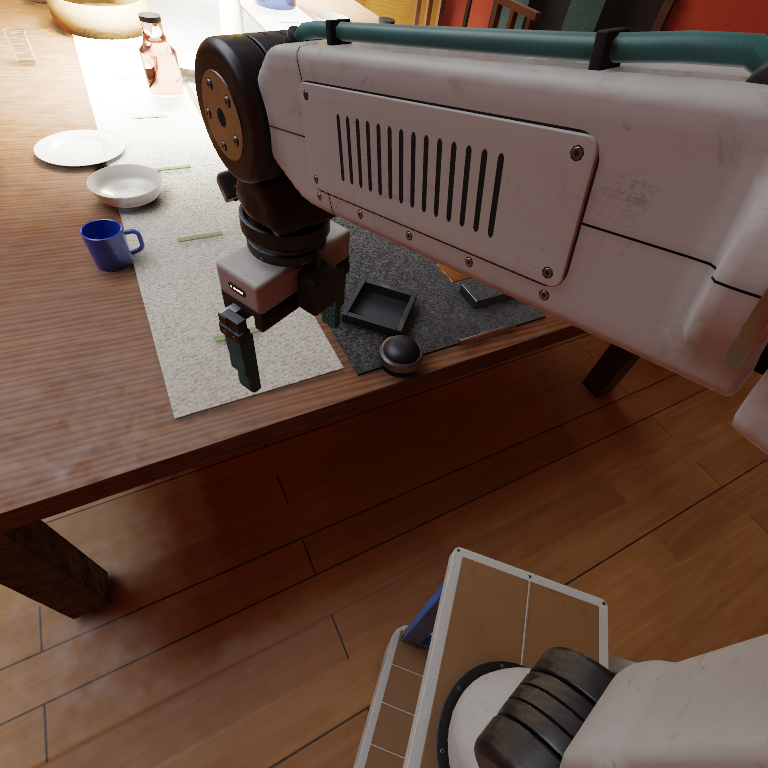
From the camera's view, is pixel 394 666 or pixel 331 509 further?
pixel 331 509

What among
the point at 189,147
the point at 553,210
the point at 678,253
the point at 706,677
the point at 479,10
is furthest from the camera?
the point at 479,10

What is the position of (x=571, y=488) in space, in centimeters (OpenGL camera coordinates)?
(74.3, -41.4, -174.1)

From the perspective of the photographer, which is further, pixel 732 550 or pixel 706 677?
pixel 732 550

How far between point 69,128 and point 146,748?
1.92 meters

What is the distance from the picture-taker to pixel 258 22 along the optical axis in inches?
100.24

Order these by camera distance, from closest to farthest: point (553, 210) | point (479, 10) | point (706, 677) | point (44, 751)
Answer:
point (553, 210) < point (706, 677) < point (44, 751) < point (479, 10)

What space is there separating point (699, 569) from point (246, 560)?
1604 millimetres

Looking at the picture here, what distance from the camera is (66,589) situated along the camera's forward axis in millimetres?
1129

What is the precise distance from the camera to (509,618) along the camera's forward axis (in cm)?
64.0

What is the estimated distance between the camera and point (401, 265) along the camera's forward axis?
124.7cm

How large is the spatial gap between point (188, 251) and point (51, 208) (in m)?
0.43

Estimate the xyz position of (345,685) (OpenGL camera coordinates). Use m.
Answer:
(-0.110, -0.860, -1.253)

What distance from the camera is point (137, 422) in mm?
847

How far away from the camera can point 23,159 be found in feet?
4.50

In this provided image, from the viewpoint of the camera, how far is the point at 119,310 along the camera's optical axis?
102.3cm

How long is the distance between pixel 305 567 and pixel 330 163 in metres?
1.43

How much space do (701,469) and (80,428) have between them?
2209 mm

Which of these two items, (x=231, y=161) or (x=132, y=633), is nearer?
(x=231, y=161)

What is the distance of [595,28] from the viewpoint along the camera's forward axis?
3.24 meters

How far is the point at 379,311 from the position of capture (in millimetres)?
1109

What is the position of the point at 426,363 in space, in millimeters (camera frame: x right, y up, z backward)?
(100, 48, -1033)

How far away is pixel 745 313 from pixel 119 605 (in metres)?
1.64
